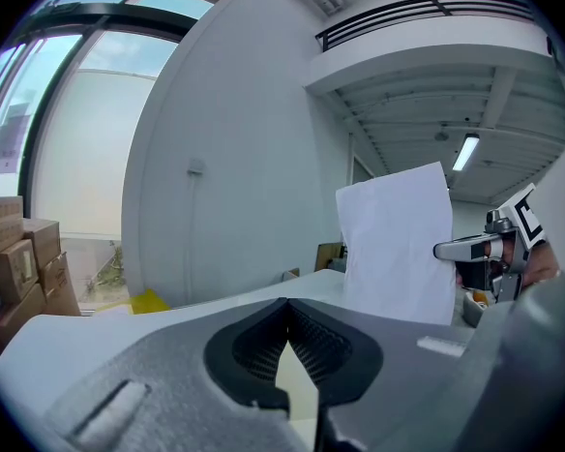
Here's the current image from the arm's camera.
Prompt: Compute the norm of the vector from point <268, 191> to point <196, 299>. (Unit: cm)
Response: Roughly 93.4 centimetres in a straight line.

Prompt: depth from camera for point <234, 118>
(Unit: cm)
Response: Point <234, 118> sits about 83.5 centimetres away.

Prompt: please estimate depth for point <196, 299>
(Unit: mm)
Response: Somewhere near 831 millimetres.

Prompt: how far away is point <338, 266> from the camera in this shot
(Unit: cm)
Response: Roughly 173.5 centimetres.

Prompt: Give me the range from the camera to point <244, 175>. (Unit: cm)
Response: About 96.1 centimetres.

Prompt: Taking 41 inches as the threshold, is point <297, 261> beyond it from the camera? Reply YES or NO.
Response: YES

